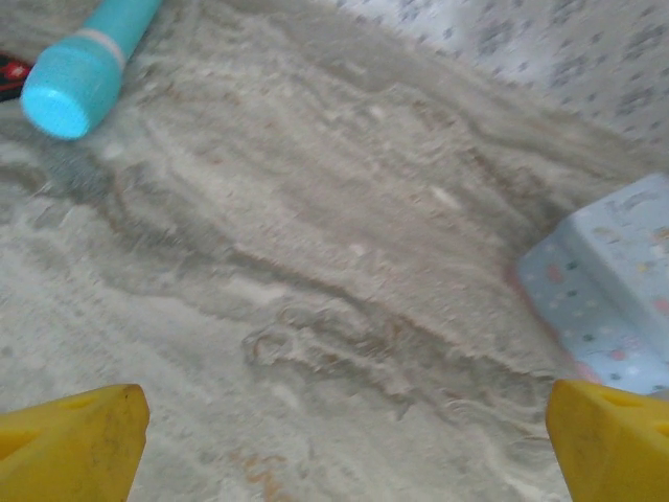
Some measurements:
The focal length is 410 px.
alignment move for the turquoise tube, in inches?
left by 6.3; up by 2.1
Project the fingertip-to-turquoise tube vector onto the approach axis: how long is it, in inches? Leave out the unit.
7.1
